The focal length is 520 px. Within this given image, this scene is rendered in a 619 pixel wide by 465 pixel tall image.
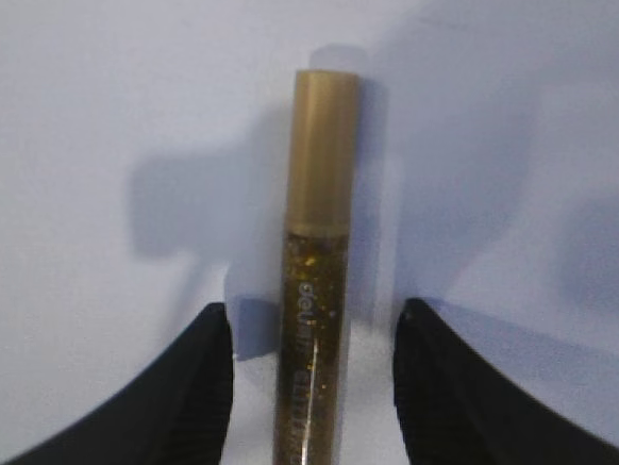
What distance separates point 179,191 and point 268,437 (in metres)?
0.069

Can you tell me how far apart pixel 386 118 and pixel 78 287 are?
0.291 feet

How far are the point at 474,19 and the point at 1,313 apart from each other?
13.8 cm

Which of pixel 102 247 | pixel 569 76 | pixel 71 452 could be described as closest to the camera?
pixel 71 452

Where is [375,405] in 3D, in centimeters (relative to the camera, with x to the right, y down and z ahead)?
(1.7, 4.3, 13.2)

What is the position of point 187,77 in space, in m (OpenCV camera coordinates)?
(-0.027, -0.034, 0.114)

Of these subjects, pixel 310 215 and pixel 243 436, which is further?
pixel 243 436

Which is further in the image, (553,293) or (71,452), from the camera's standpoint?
(553,293)

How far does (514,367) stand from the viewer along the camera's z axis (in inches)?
4.85

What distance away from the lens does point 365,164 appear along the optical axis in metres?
0.114

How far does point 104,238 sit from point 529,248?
10.0 cm

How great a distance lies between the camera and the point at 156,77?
0.379 ft

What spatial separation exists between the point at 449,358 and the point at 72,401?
0.356ft

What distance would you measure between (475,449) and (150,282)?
0.088 metres

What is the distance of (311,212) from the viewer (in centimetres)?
10.4

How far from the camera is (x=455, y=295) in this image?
0.393 ft

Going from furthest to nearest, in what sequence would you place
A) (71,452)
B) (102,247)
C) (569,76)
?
1. (102,247)
2. (569,76)
3. (71,452)

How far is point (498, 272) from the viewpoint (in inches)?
4.60

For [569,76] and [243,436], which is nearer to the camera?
[569,76]

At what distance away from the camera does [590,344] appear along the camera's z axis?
0.389 feet

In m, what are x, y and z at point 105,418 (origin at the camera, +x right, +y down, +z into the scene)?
(-0.029, 0.026, 0.076)

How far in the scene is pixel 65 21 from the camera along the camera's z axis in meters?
0.115

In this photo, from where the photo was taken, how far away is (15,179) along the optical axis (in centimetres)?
12.9
